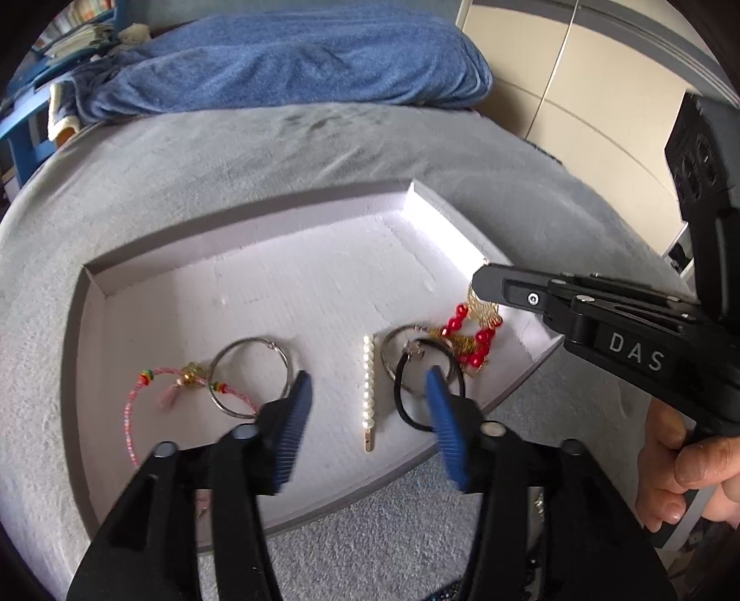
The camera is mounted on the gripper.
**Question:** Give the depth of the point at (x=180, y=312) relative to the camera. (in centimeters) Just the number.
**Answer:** 15.9

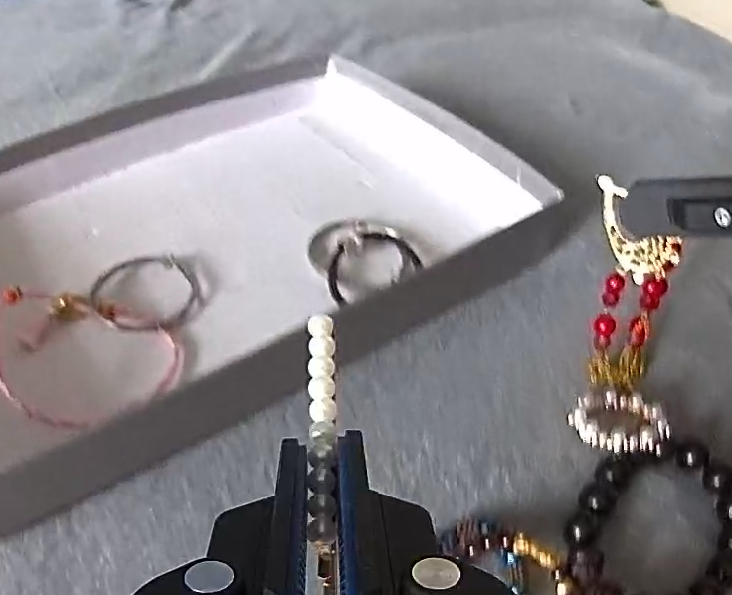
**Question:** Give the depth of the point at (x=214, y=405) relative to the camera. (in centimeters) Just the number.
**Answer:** 19.6

